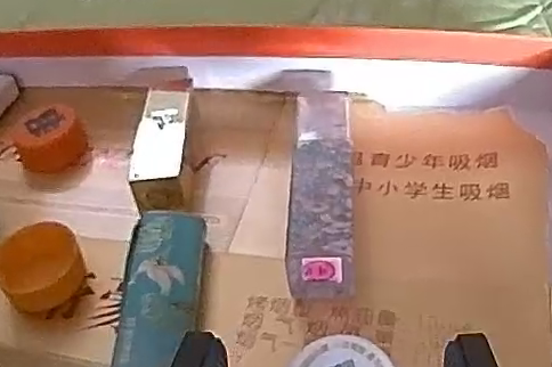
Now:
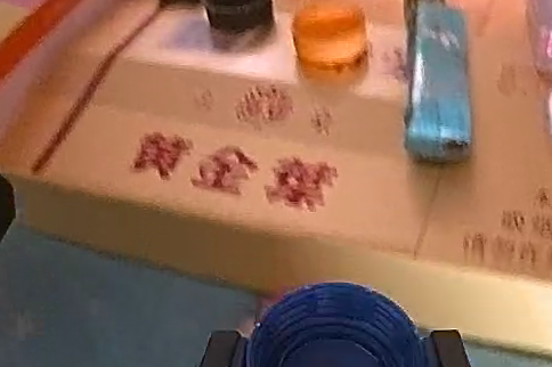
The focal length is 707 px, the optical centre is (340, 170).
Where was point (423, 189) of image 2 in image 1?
out of view
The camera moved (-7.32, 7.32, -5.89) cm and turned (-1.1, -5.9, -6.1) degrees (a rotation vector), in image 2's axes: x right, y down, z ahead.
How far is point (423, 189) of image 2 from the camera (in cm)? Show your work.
In image 1: out of view, so can't triangulate
Estimated depth ≈ 23.2 cm
